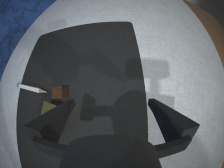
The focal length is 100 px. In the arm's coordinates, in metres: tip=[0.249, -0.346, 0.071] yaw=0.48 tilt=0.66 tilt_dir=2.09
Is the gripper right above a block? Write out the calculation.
Block: at (60, 93)
Where the gripper would land if lowered vertically: (112, 105)
Error right in the image: about -0.090 m
Error up in the image: about 0.016 m
Image right, in the arm's axes = (cos(yaw), sin(yaw)) = (cos(0.48), sin(0.48)) = (0.887, 0.462)
Image up, in the arm's axes = (-sin(yaw), cos(yaw)) = (-0.462, 0.887)
Move = error right * image right + error up * image up = -0.090 * (0.887, 0.462) + 0.016 * (-0.462, 0.887) = (-0.087, -0.027) m
New position = tip + move = (0.249, -0.346) + (-0.087, -0.027) = (0.162, -0.373) m
Distance to move = sqrt((-0.087)^2 + (-0.027)^2) = 0.091 m
Lined up (within 0.02 m)? 0.091 >= 0.02, so no
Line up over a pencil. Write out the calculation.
Pencil: at (30, 88)
Where the gripper would land if lowered vertically: (112, 105)
Error right in the image: about -0.188 m
Error up in the image: about 0.029 m
Image right, in the arm's axes = (cos(yaw), sin(yaw)) = (cos(0.48), sin(0.48)) = (0.887, 0.462)
Image up, in the arm's axes = (-sin(yaw), cos(yaw)) = (-0.462, 0.887)
Move = error right * image right + error up * image up = -0.188 * (0.887, 0.462) + 0.029 * (-0.462, 0.887) = (-0.180, -0.061) m
New position = tip + move = (0.249, -0.346) + (-0.180, -0.061) = (0.069, -0.407) m
Distance to move = sqrt((-0.180)^2 + (-0.061)^2) = 0.190 m
Lined up before moving (within 0.02 m)? 0.190 >= 0.02, so no
